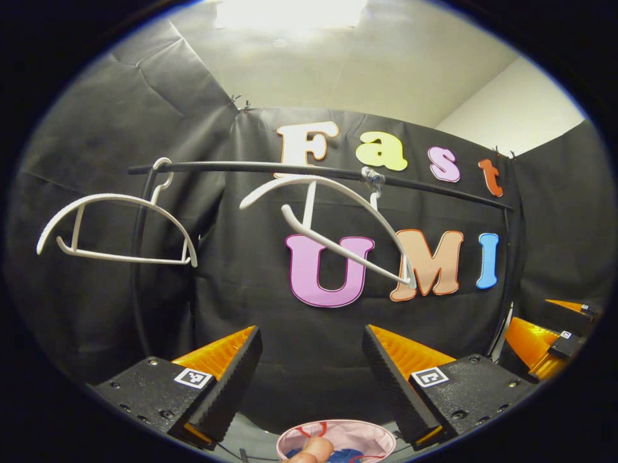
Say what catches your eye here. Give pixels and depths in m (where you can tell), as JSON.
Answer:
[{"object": "black rail", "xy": [313, 170], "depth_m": 0.294}, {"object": "pink laundry hamper", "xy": [374, 436]}]

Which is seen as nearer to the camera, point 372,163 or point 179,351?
point 179,351

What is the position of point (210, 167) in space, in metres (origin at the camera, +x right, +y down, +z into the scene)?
(-0.149, -0.111, 0.274)

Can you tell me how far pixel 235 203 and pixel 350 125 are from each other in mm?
640

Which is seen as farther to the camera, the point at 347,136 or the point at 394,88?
the point at 394,88

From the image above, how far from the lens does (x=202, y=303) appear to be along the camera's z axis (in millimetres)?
627

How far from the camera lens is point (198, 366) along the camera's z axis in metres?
0.07

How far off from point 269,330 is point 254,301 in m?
0.13

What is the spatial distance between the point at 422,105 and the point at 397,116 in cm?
28.4

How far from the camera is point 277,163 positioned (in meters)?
0.29

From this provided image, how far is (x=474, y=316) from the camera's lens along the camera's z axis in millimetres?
558

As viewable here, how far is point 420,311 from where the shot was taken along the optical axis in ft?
2.07

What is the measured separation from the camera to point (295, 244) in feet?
2.30

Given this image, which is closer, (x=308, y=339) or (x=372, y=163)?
(x=308, y=339)

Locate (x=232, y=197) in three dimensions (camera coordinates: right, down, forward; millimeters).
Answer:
(-287, -147, 721)

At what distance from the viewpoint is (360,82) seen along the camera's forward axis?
1156mm

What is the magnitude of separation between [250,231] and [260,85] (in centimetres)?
136.6

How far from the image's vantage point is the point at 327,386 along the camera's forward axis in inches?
22.72
